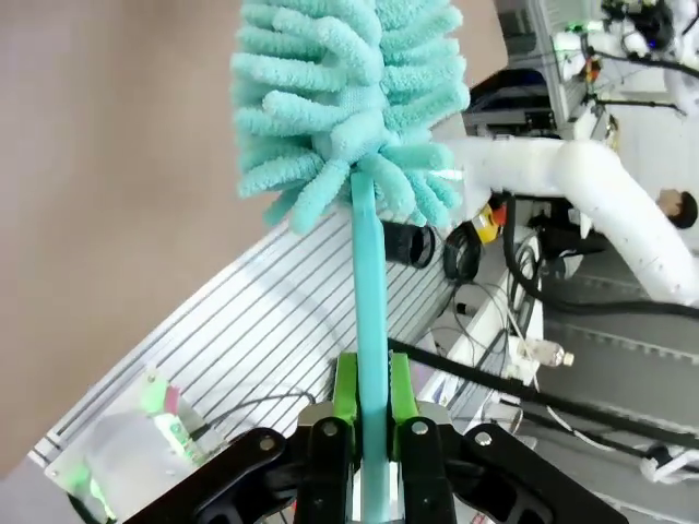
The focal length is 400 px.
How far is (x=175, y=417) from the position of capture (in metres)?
0.498

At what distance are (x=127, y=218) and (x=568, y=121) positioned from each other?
1.810 meters

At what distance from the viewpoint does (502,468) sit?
0.084 m

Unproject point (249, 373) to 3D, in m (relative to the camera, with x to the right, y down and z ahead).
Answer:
(-0.160, 0.168, 0.602)

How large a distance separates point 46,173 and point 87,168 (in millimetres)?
39

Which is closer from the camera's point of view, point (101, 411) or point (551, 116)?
point (101, 411)

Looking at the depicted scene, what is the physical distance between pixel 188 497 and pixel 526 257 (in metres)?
1.115

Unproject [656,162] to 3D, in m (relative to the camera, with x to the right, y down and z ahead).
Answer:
(2.625, -0.909, 2.585)

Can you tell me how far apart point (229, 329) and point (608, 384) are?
2.715 m

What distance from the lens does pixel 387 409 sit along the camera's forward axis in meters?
0.116

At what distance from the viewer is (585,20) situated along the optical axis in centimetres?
166.9

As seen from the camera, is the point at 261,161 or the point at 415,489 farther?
the point at 261,161

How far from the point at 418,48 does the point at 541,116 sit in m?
1.806

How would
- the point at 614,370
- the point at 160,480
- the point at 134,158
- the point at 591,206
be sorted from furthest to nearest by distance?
the point at 614,370
the point at 591,206
the point at 160,480
the point at 134,158

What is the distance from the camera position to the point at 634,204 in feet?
1.718

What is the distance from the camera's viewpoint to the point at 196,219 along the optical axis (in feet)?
1.187

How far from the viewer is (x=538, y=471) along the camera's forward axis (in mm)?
80

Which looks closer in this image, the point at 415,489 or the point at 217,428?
the point at 415,489

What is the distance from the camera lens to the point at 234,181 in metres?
0.382

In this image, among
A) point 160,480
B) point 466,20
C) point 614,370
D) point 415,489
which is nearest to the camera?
point 415,489

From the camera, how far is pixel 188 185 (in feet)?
1.144

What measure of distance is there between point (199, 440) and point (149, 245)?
0.317 metres

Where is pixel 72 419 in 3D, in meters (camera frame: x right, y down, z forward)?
(-0.369, 0.202, 0.408)
